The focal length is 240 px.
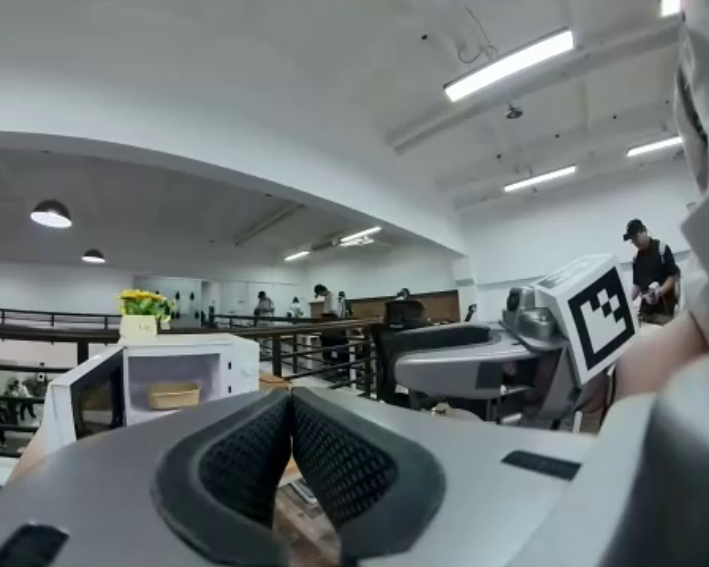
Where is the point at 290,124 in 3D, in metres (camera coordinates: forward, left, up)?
(1.938, 0.542, 1.519)

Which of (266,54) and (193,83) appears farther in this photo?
(266,54)

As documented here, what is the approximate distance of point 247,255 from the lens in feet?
18.101

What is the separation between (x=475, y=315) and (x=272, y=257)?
4757 millimetres

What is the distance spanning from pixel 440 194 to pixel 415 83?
2.435 m

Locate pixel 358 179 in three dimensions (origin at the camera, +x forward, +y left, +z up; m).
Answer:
(2.577, -0.077, 1.158)

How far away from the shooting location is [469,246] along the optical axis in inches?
209.58

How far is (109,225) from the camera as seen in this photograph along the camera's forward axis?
3.251m

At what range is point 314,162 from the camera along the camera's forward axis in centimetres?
208.7

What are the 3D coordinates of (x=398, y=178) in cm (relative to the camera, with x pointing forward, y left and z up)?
(332.1, -66.7, 149.3)

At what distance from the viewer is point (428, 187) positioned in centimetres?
412.2

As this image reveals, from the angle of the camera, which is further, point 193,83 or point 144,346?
point 193,83

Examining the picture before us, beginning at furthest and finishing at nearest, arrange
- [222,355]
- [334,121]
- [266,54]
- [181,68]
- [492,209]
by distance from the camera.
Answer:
1. [492,209]
2. [334,121]
3. [266,54]
4. [181,68]
5. [222,355]

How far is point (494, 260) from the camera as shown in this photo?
5.042m

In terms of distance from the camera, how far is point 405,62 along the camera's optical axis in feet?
6.907

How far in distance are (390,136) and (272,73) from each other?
202.0 centimetres

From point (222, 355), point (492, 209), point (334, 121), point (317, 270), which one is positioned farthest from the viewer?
point (317, 270)

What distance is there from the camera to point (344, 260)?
6.210m

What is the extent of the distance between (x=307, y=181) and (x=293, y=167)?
179 mm

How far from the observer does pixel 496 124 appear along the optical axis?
9.869ft

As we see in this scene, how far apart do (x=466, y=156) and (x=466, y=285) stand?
268.4 cm

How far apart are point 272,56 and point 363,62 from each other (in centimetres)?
97.6

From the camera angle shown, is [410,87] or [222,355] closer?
[222,355]
